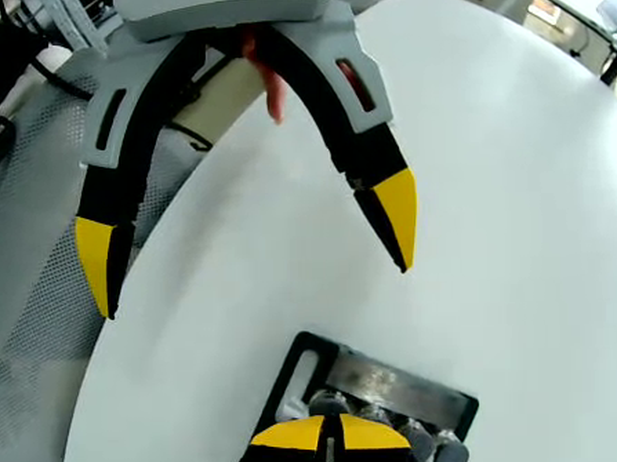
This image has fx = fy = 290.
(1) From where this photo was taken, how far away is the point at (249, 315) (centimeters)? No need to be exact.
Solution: ~20 centimeters.
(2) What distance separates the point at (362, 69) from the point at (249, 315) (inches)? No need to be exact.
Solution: ~7 inches.
